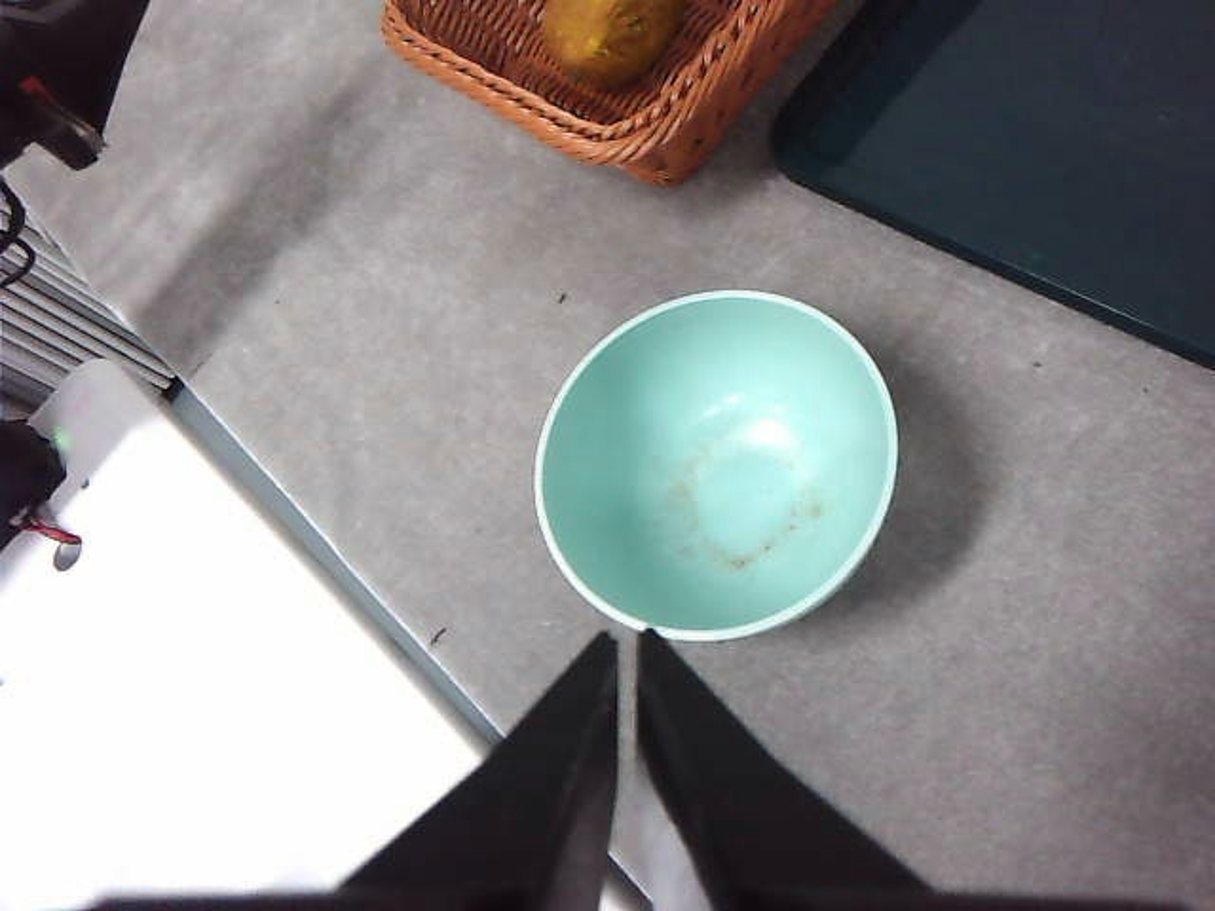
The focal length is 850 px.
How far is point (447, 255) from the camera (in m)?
0.42
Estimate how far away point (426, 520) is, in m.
0.37
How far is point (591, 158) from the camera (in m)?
0.33
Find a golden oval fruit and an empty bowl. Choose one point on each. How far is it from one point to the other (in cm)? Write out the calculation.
Golden oval fruit: pixel (608, 33), depth ≈ 37.8 cm
Empty bowl: pixel (716, 464), depth ≈ 33.2 cm
Difference across the image ≈ 19.4 cm
Depth difference = 37.8 - 33.2 = 4.6 cm
Total distance = √(difference across the image² + depth difference²) = √(19.4² + 4.6²) = 19.9 cm
